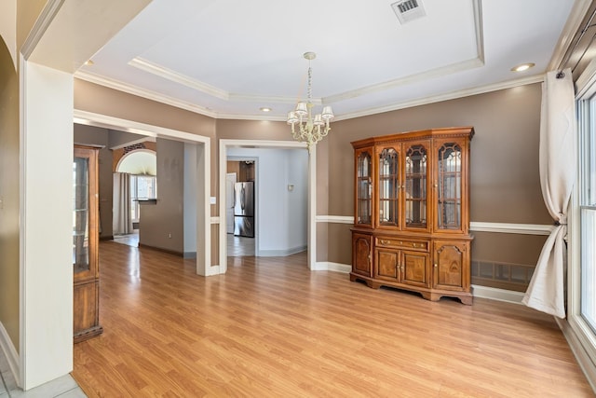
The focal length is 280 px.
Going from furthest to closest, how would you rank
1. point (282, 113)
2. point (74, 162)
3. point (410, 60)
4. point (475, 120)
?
point (282, 113) → point (475, 120) → point (410, 60) → point (74, 162)

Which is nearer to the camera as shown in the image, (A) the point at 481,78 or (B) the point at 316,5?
(B) the point at 316,5

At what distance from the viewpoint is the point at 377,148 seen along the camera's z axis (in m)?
4.07

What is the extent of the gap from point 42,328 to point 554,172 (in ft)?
14.5

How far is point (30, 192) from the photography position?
6.22 feet

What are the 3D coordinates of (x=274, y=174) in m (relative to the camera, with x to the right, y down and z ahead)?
(-0.53, -0.54, 6.35)

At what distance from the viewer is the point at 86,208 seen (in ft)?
8.53

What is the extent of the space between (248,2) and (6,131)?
2.22 metres

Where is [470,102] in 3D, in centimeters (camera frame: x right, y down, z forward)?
(227, -126, 373)

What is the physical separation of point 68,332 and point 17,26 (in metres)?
2.22

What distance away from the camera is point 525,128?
3.37 meters

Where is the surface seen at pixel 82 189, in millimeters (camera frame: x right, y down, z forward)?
(-1966, -85, 2588)

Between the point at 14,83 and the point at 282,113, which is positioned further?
the point at 282,113

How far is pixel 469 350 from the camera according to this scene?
2.41 metres

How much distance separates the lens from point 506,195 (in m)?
3.50

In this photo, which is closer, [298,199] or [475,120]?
[475,120]

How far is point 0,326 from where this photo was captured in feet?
8.07

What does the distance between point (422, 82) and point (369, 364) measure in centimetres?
318

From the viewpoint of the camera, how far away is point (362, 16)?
7.77 ft

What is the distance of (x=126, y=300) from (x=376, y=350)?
303 cm

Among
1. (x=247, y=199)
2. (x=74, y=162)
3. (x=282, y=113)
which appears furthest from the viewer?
(x=247, y=199)

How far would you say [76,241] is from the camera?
258 cm

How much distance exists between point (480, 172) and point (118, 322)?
14.9ft
